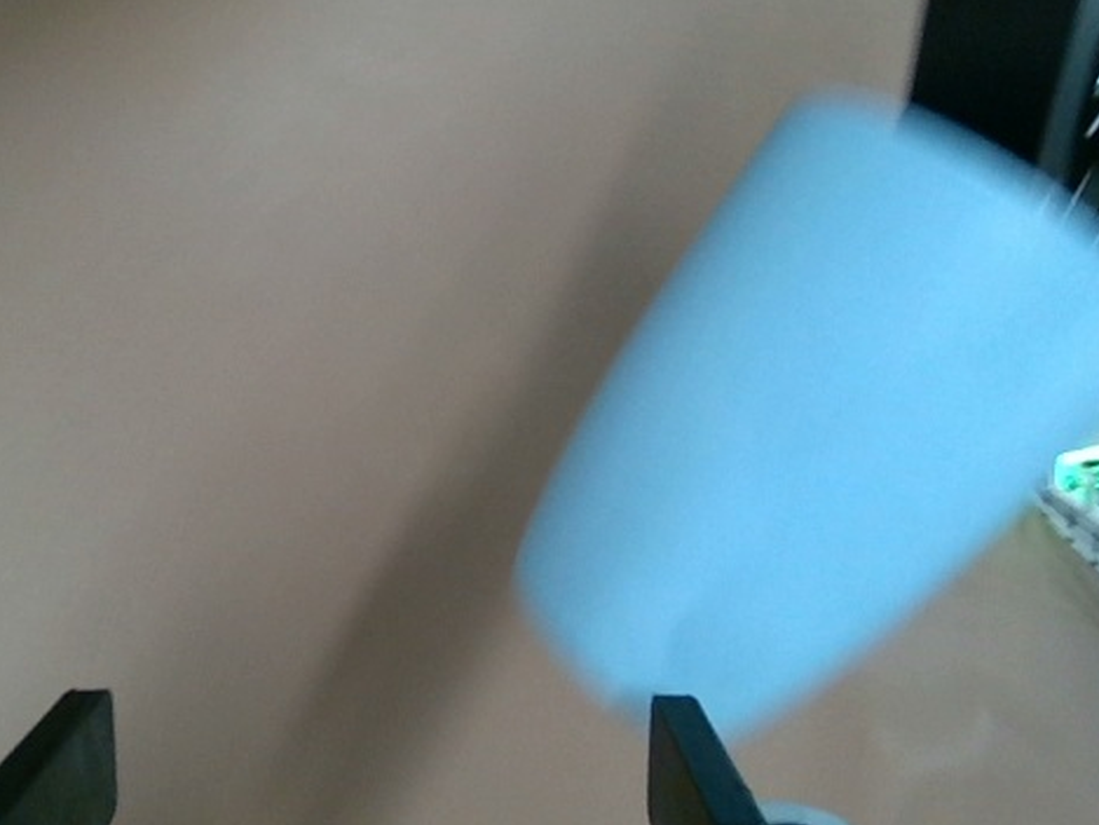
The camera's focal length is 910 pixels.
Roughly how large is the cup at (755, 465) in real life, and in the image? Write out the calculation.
True span ≈ 16.1 cm
Opposite edges: (564, 657), (1043, 178)
Apparent span = √((1043 - 564)² + (657 - 178)²) = 677 px
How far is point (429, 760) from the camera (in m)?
0.499
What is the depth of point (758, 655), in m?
0.195
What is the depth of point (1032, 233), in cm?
17.1
